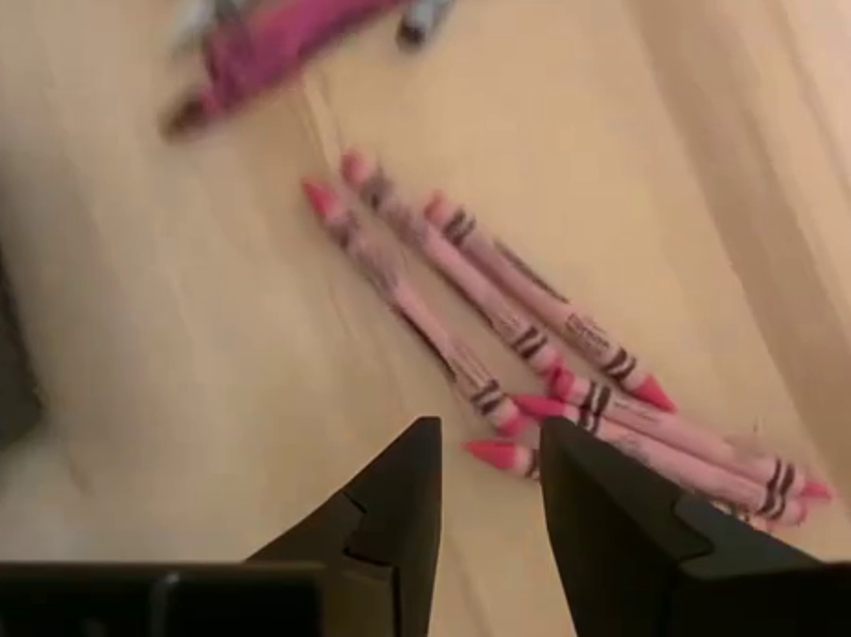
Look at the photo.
* **the slim magenta crayon at column 477, row 387 ahead of fingertips along the approach axis:** 2 in
* **distance from fingertips to the pink crayon at column 487, row 251:** 3 in
